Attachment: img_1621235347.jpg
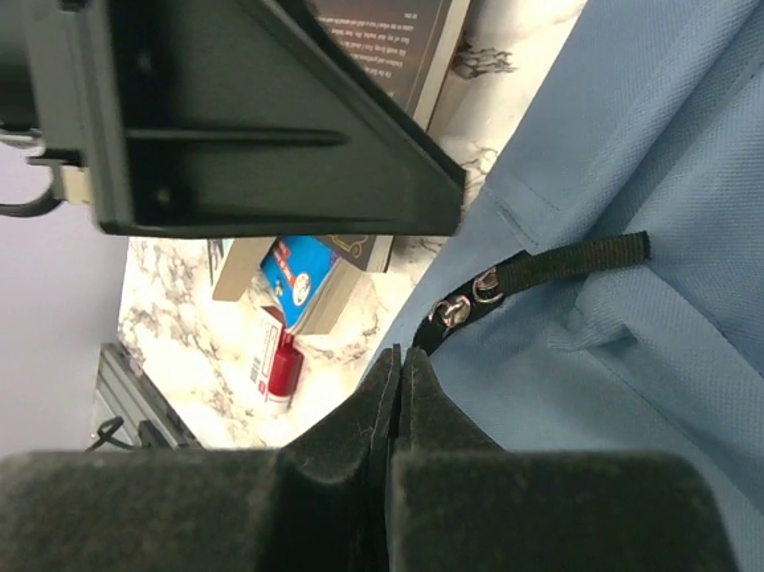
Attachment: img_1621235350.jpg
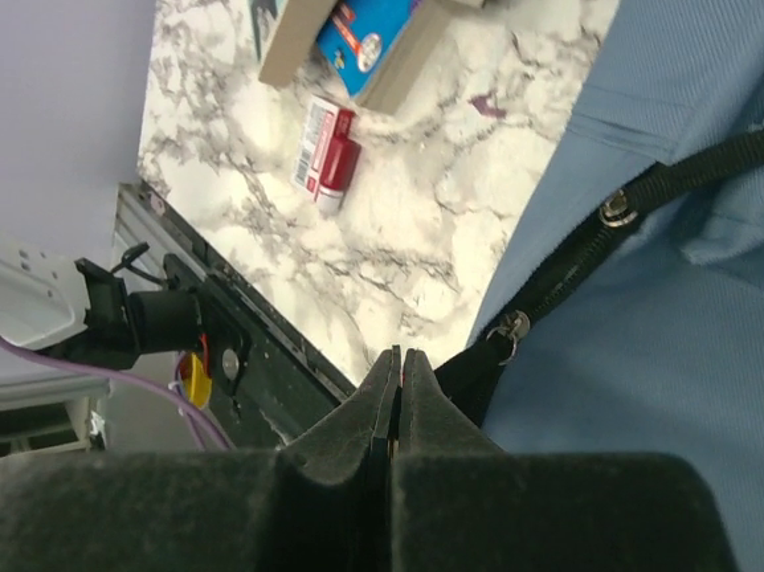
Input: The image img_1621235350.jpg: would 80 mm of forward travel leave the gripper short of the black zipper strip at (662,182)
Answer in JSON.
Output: {"value": false}
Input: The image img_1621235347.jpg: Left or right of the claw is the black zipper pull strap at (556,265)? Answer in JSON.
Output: {"value": "right"}
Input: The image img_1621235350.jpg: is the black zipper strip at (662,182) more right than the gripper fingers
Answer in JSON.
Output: {"value": true}
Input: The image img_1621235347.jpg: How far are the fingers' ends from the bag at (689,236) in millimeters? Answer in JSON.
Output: {"value_mm": 90}
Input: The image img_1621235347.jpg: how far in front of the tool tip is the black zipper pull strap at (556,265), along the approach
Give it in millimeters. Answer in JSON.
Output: {"value_mm": 25}
